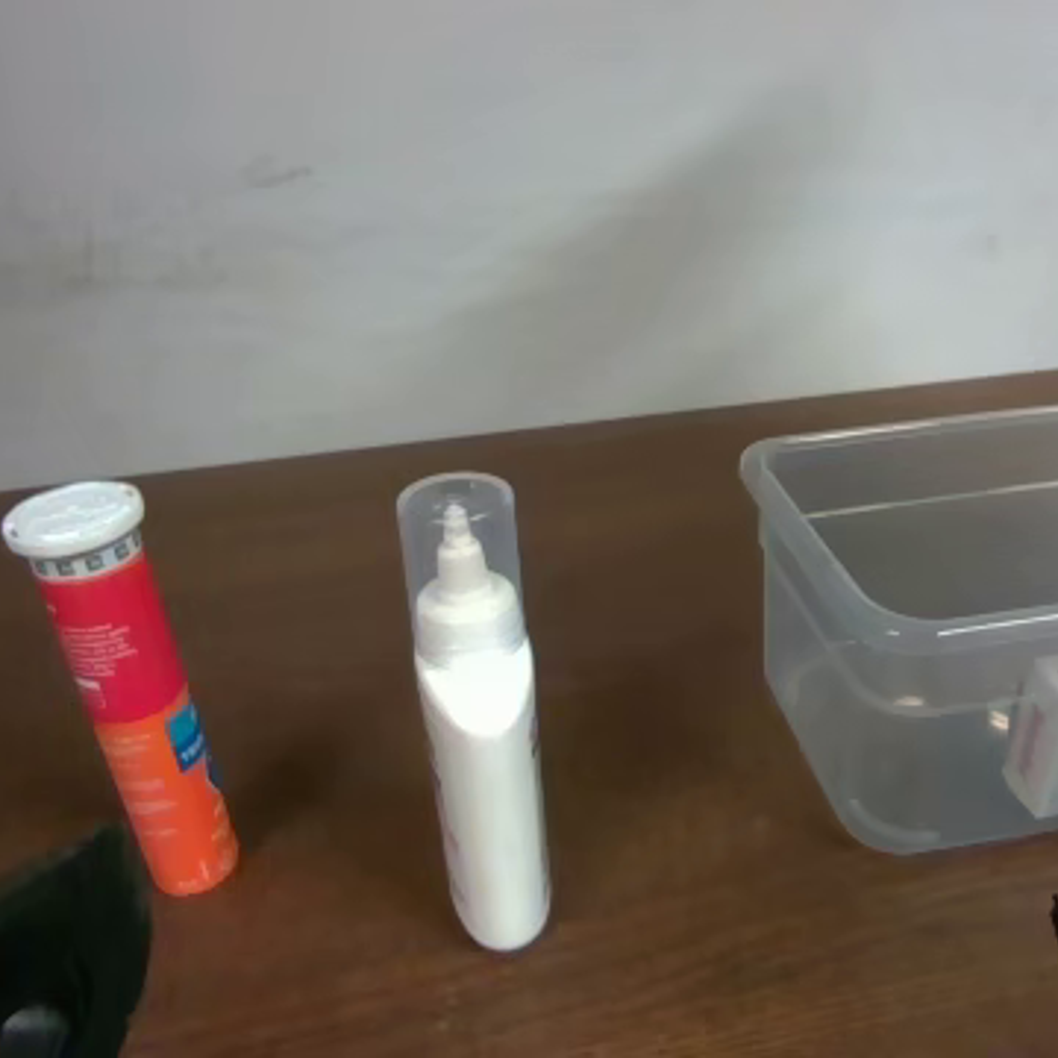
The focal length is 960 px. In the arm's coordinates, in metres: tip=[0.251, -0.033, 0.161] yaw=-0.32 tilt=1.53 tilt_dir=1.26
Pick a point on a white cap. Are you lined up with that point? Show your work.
White cap: pixel (74, 521)
Where the gripper would land if lowered vertically: below the picture
Gap right in the picture ≈ -0.143 m
Gap up in the picture ≈ 0.152 m
Picture right, in the arm's axes = (cos(yaw), sin(yaw)) = (cos(-0.32), sin(-0.32)) = (0.949, -0.315)
Picture up, in the arm's axes = (-sin(yaw), cos(yaw)) = (0.315, 0.949)
Move = gap right · picture right + gap up · picture up = -0.143 · (0.949, -0.315) + 0.152 · (0.315, 0.949) = (-0.088, 0.189) m
New position = tip + move = (0.251, -0.033) + (-0.088, 0.189) = (0.163, 0.156) m
Length of the move = √((-0.088)² + 0.189²) = 0.208 m
Lined up (within 0.02 m)? 0.208 ≥ 0.02, so no
